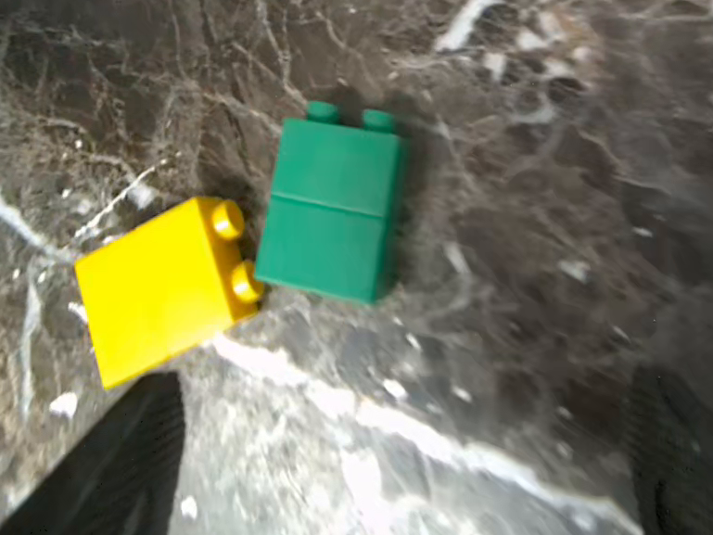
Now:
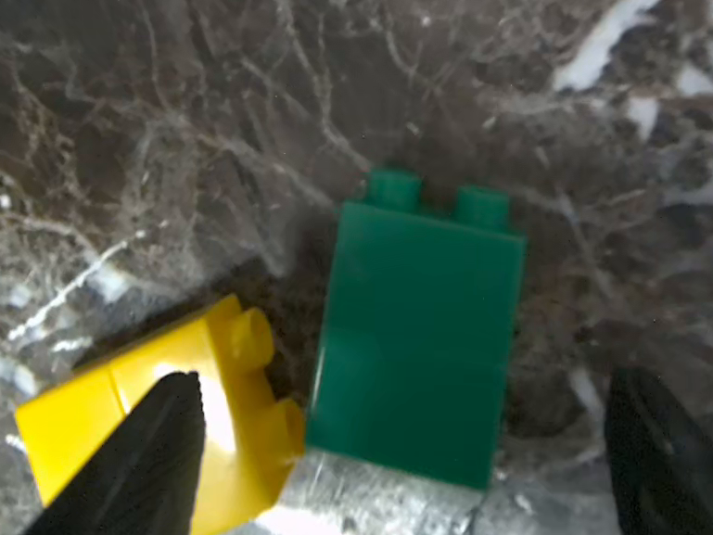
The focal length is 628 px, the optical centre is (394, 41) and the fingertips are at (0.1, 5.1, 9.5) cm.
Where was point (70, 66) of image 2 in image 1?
[124, 53]
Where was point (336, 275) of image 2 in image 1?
[277, 168]
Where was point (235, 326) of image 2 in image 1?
[216, 209]
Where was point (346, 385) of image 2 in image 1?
[278, 236]
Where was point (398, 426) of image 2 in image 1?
[312, 263]
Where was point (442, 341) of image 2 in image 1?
[342, 204]
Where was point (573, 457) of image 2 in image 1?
[447, 306]
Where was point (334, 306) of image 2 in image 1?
[274, 187]
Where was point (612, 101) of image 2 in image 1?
[474, 56]
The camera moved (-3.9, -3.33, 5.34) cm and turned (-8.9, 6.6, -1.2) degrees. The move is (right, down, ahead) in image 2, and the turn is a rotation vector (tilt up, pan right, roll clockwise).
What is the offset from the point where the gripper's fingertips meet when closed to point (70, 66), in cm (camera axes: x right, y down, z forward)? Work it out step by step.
In image 1: (124, 53)
Lens distortion: small
Corrected for the turn = (124, 53) rotated by (8.9, -6.6, 1.2) degrees = (31, -54)
Shift in y = -54 − 66 = -120 px
Pixels from centre = -54 − 41 = -95 px
Depth = (focal length × move down − pixels from centre × move ahead) ÷ shift = (628 × (-3.33) − (-95) × 5.34) ÷ (-120) = (-2091.24 − (-507.3)) ÷ (-120) = -1583.94 ÷ (-120) = 13.2 cm
Right of the camera = (x − centre x) × depth ÷ focal length = (70 − 394) × 13.2 ÷ 628 = -6.8 cm
Down from the camera = (y − centre y) × depth ÷ focal length = (66 − 41) × 13.2 ÷ 628 = 0.5 cm
Offset = (right, down, depth) − fingertips = (-6.8, 0.5, 13.2) − (0.1, 5.1, 9.5) = (-6.9, -4.6, 3.7) cm
Would the fingertips close on that exact spot? no
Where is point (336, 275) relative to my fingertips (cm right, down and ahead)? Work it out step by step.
In image 1: (277, 168)
Lens distortion: small
Corrected for the turn = (277, 168) rotated by (8.9, -6.6, 1.2) degrees = (201, 68)
Shift in y = 68 − 275 = -207 px
Pixels from centre = 68 − 41 = 27 px
Depth = (focal length × move down − pixels from centre × move ahead) ÷ shift = (628 × (-3.33) − 27 × 5.34) ÷ (-207) = (-2091.24 − 144.18) ÷ (-207) = -2235.42 ÷ (-207) = 10.8 cm
Right of the camera ≈ -1.0 cm
Down from the camera ≈ 3.8 cm
Offset = (right, down, depth) − fingertips = (-1.0, 3.8, 10.8) − (0.1, 5.1, 9.5) = (-1.1, -1.3, 1.3) cm
Would the fingertips close on that exact spot? no
